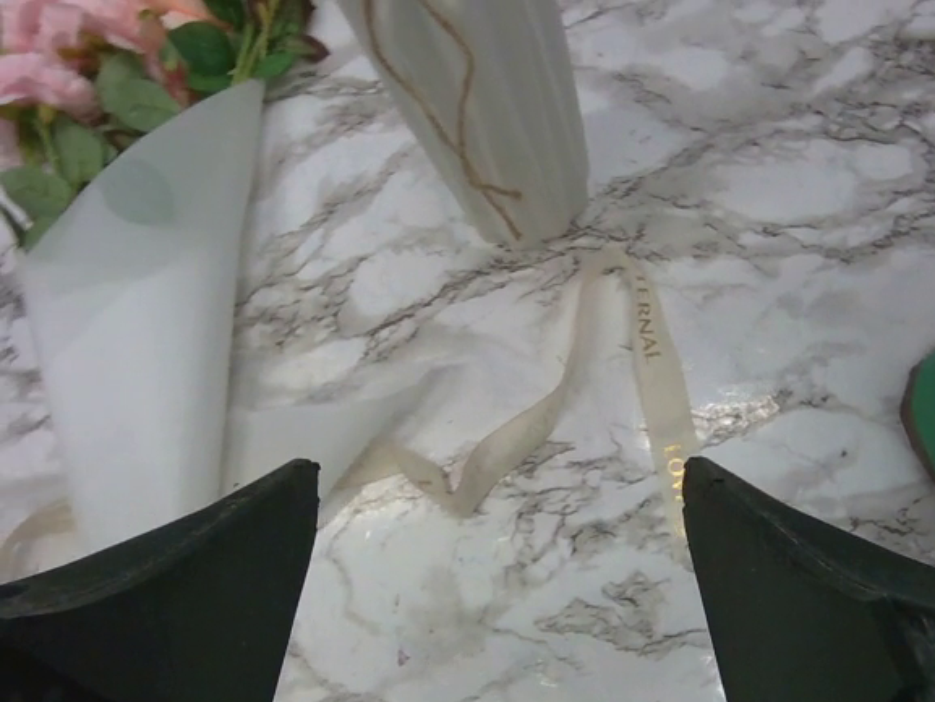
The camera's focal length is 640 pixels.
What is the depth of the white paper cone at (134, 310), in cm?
39.0
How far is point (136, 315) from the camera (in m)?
0.370
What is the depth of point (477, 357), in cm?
38.5
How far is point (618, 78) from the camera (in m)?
0.404
